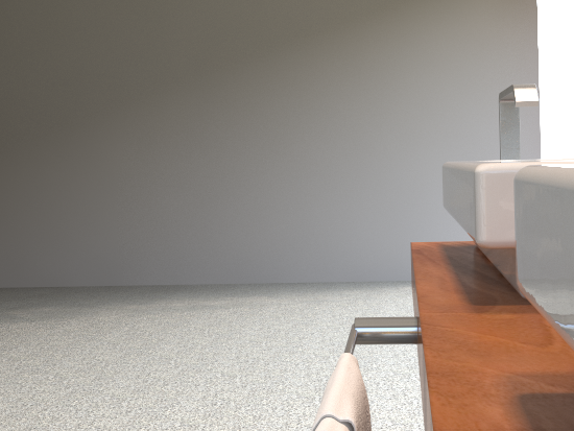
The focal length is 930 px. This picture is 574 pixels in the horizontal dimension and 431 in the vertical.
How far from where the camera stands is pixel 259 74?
6.61m

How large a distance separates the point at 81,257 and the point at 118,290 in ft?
1.59

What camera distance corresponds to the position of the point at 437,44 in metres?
6.44

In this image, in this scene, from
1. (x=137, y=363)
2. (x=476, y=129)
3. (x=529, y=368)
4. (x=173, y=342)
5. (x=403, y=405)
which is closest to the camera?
(x=529, y=368)

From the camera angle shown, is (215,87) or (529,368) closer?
(529,368)

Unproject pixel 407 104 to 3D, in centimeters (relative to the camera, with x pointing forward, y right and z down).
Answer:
(650, 85, -78)

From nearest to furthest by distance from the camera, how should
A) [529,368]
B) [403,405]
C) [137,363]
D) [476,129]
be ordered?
[529,368] → [403,405] → [137,363] → [476,129]

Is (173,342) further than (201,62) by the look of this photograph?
No

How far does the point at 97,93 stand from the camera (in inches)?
266

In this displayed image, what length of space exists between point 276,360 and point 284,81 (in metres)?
2.97

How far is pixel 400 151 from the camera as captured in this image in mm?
6521

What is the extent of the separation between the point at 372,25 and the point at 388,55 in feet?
0.81

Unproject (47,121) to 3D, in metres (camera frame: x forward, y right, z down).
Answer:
(6.82, -1.75, -0.69)

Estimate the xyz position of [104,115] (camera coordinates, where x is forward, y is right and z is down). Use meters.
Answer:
(6.77, -1.32, -0.73)

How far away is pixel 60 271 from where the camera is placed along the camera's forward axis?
6.88 metres

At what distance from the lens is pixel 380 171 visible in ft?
21.5

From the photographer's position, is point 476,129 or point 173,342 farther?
point 476,129

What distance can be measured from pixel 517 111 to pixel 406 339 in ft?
2.96

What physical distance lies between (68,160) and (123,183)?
1.46ft

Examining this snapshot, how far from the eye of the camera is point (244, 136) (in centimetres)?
665

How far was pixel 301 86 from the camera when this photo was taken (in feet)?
21.6

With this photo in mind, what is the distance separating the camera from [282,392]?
3508mm

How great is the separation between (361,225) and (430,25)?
1500mm
